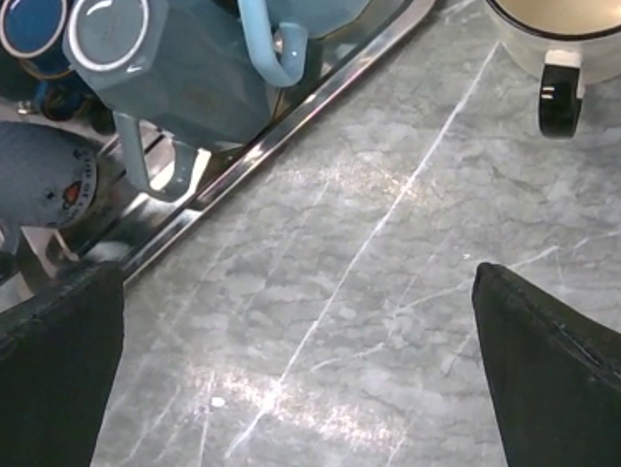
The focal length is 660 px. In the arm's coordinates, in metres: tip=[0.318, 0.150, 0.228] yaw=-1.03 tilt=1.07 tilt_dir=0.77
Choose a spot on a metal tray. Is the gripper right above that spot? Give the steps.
Metal tray: pixel (130, 230)
Spot straight below the gripper: (468, 288)
Gap right in the image: about -0.217 m
Gap up in the image: about 0.037 m
Image right, in the arm's axes = (cos(yaw), sin(yaw)) = (cos(-1.03), sin(-1.03)) = (0.515, -0.857)
Image up, in the arm's axes = (-sin(yaw), cos(yaw)) = (0.857, 0.515)
Move = gap right * image right + gap up * image up = -0.217 * (0.515, -0.857) + 0.037 * (0.857, 0.515) = (-0.080, 0.205) m
Target = tip + move = (0.318, 0.150) + (-0.080, 0.205) = (0.238, 0.355) m
Distance to move = sqrt((-0.080)^2 + 0.205^2) = 0.220 m
Lined up (within 0.02 m)? 0.220 >= 0.02, so no
